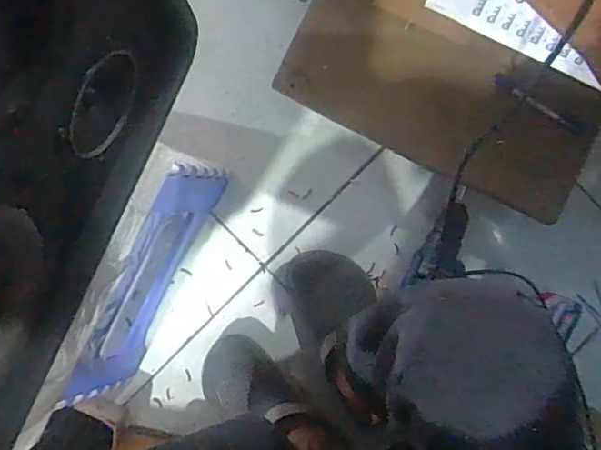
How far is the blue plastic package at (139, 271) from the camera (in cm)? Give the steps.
Opposite edges: (201, 165), (88, 396)
True size ~ 30.0 cm
Size in pixels = sqrt((201 - 88)**2 + (396 - 165)**2) = 257 px
Focal length ~ 540 px
Depth = focal length * true size / size in pixels = 540 * 30.0 / 257 = 63.0 cm
